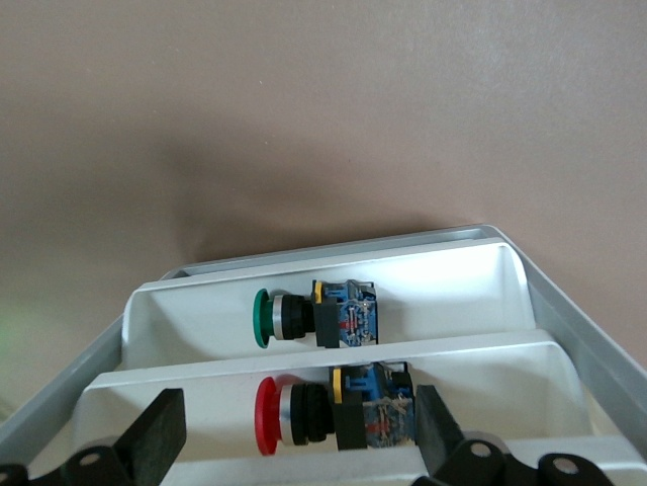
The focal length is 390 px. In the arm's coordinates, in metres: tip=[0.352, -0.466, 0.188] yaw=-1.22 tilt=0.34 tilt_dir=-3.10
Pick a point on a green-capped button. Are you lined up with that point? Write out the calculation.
Green-capped button: at (308, 315)
Spot straight below the gripper: (322, 299)
Error right in the picture ≈ -0.009 m
Error up in the picture ≈ -0.013 m
Picture right, in the arm's axes = (cos(yaw), sin(yaw)) = (cos(-1.22), sin(-1.22)) = (0.344, -0.939)
Picture up, in the arm's axes = (-sin(yaw), cos(yaw)) = (0.939, 0.344)
Move = error right × picture right + error up × picture up = -0.009 × (0.344, -0.939) + (-0.013) × (0.939, 0.344) = (-0.015, 0.004) m
New position = tip + move = (0.352, -0.466) + (-0.015, 0.004) = (0.337, -0.462) m
Distance to move = √((-0.015)² + 0.004²) = 0.016 m
Lined up (within 0.02 m)? 0.016 < 0.02, so yes
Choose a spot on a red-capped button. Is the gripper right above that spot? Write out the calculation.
Red-capped button: at (324, 411)
Spot straight below the gripper: (322, 299)
Error right in the picture ≈ 0.008 m
Error up in the picture ≈ -0.021 m
Picture right, in the arm's axes = (cos(yaw), sin(yaw)) = (cos(-1.22), sin(-1.22)) = (0.344, -0.939)
Picture up, in the arm's axes = (-sin(yaw), cos(yaw)) = (0.939, 0.344)
Move = error right × picture right + error up × picture up = 0.008 × (0.344, -0.939) + (-0.021) × (0.939, 0.344) = (-0.017, -0.015) m
New position = tip + move = (0.352, -0.466) + (-0.017, -0.015) = (0.335, -0.481) m
Distance to move = √((-0.017)² + (-0.015)²) = 0.023 m
Lined up (within 0.02 m)? 0.023 ≥ 0.02, so no
